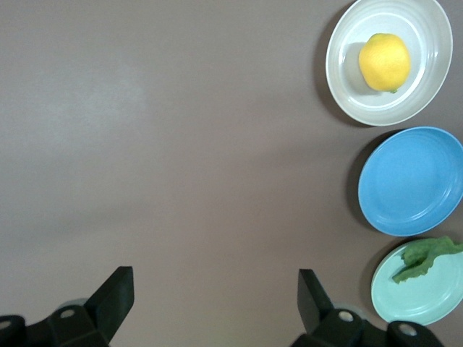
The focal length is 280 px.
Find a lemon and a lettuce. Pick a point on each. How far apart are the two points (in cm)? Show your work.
Lemon: at (384, 62), depth ~ 38.6 cm
Lettuce: at (427, 259), depth ~ 52.1 cm
Gap in the image plane ~ 35.0 cm
Depth gap = 52.1 - 38.6 = 13.5 cm
Distance = sqrt(gap in the image plane**2 + depth gap**2) = sqrt(35.0**2 + 13.5**2) = 37.5 cm
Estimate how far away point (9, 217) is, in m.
0.468
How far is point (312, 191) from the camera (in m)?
0.497
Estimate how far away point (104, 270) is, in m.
0.507
